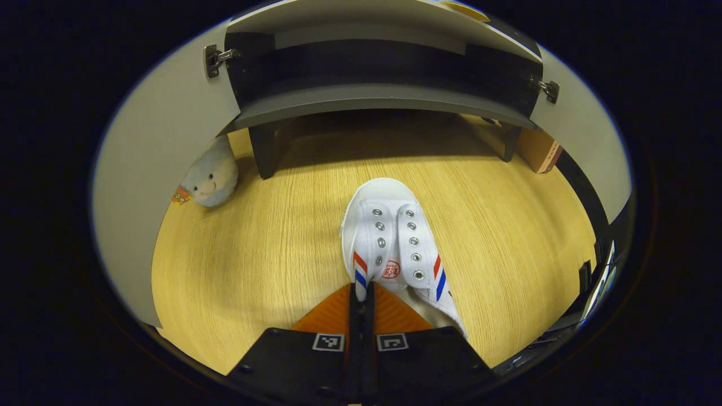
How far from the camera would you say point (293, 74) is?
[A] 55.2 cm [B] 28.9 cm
[B] 28.9 cm
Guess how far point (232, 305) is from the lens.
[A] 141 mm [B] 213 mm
[A] 141 mm
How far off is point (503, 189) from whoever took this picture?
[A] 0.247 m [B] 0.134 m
[A] 0.247 m
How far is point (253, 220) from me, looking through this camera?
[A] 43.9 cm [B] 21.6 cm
[B] 21.6 cm
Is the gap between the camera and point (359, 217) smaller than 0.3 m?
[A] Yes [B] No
[A] Yes
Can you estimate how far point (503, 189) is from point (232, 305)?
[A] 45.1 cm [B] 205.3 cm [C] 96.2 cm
[A] 45.1 cm
